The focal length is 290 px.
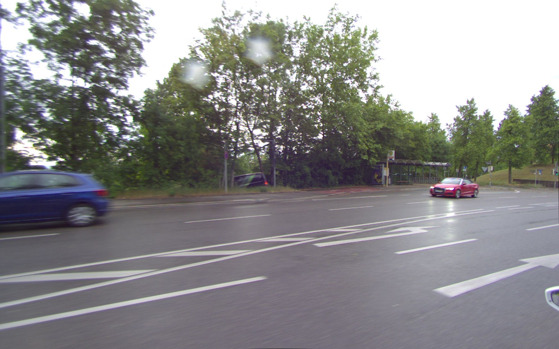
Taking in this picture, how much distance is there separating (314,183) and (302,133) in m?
4.61

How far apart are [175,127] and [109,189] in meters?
7.43

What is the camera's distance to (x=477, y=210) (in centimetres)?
1253

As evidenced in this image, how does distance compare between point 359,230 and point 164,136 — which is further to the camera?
point 164,136

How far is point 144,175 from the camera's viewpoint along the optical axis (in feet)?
48.8

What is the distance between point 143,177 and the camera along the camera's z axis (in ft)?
57.5

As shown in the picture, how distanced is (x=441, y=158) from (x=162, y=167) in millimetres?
38627

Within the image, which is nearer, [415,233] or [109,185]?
[415,233]

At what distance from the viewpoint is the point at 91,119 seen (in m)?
12.6

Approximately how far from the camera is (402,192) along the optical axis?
21585 mm

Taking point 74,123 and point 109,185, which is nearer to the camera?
point 109,185

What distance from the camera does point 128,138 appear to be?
55.1ft

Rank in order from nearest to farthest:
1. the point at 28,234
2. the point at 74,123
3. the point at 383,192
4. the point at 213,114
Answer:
the point at 28,234 → the point at 74,123 → the point at 213,114 → the point at 383,192

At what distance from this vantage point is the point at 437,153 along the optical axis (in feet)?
133

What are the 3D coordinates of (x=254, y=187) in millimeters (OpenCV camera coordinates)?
(-1673, 632, 17669)

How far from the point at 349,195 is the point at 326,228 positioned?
34.8 ft

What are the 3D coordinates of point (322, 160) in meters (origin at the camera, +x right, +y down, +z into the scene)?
(3.66, -1.43, 25.93)

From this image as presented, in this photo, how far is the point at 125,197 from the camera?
8103 mm

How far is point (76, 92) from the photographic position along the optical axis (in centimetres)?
1273

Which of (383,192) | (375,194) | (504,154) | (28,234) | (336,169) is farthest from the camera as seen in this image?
(504,154)

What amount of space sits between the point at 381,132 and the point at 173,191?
2040cm

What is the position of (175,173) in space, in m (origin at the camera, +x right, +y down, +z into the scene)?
(-5.95, -0.17, 16.16)

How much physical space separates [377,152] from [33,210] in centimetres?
2994
